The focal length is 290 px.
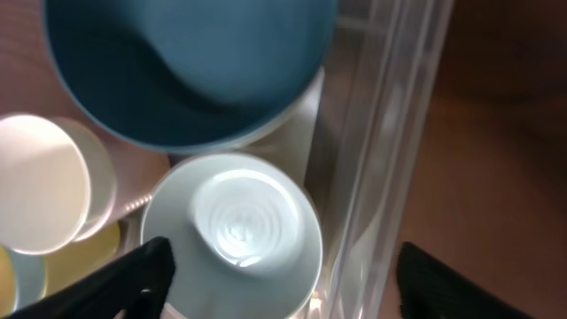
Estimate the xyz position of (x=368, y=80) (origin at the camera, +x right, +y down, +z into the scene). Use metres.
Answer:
(0.072, -0.065, 0.239)

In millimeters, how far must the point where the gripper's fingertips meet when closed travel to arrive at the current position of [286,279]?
130

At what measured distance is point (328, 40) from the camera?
0.485 ft

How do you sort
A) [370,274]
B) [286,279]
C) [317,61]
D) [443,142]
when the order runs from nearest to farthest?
[370,274] → [317,61] → [286,279] → [443,142]

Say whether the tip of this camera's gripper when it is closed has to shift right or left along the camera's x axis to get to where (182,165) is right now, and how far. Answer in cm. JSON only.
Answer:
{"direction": "left", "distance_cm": 6.4}

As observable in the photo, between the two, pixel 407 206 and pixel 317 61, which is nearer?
pixel 317 61

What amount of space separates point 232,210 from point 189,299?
0.235 ft

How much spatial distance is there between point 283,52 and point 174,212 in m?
0.15

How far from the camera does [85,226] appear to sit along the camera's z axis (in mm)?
162

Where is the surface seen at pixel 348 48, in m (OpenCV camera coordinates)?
(0.056, -0.092, 0.239)

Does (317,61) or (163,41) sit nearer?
(317,61)

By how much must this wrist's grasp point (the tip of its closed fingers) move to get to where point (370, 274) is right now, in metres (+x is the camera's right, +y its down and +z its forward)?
(0.036, 0.011, 0.018)

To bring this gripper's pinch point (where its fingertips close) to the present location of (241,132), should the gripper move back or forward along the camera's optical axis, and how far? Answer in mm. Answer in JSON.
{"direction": "forward", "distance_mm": 64}

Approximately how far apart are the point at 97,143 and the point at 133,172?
1.31 inches

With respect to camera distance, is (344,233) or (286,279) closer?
(286,279)

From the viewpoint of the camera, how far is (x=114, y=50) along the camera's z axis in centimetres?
20.3

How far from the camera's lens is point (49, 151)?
6.43 inches

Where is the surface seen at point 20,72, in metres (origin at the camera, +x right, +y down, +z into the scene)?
(-0.257, -0.085, 0.282)

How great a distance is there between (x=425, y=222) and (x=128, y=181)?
229mm

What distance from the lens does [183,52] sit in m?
0.23

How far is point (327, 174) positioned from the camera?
0.24 meters

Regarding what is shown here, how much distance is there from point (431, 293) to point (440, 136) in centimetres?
19.5

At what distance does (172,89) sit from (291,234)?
0.482 feet

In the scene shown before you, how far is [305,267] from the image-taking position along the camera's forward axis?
0.664 ft

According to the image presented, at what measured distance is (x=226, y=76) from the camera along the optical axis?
0.23 metres

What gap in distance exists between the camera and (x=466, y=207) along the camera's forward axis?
0.23 metres

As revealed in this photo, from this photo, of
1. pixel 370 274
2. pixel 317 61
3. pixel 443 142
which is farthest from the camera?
pixel 443 142
